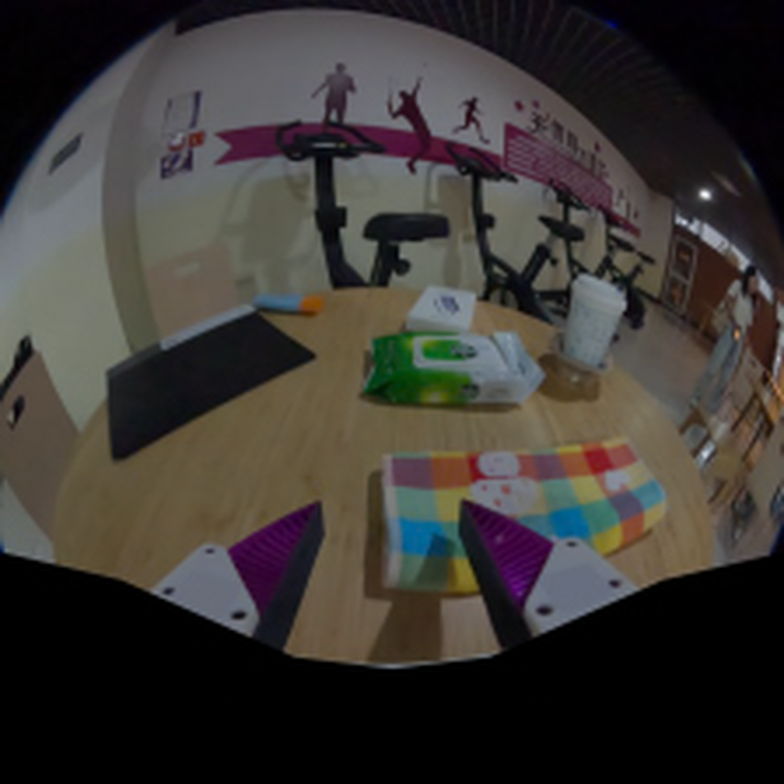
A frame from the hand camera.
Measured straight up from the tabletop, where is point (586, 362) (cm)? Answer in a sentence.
It's 4.0 centimetres up.

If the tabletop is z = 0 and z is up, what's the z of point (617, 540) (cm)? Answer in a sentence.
Its height is 1.7 centimetres.

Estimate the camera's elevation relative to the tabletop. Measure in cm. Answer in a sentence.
The camera is at 22.7 centimetres.

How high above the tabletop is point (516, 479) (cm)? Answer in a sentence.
It's 1.7 centimetres up.

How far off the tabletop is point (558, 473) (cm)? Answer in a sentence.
Its height is 1.7 centimetres.

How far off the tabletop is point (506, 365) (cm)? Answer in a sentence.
Its height is 4.1 centimetres.

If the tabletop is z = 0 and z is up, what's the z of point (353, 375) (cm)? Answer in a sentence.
Its height is 0.0 centimetres.

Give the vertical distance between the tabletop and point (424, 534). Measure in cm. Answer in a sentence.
Its height is 2.0 centimetres.

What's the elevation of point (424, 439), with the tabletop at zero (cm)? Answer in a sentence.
It's 0.0 centimetres up.

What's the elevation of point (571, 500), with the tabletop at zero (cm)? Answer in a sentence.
It's 1.7 centimetres up.

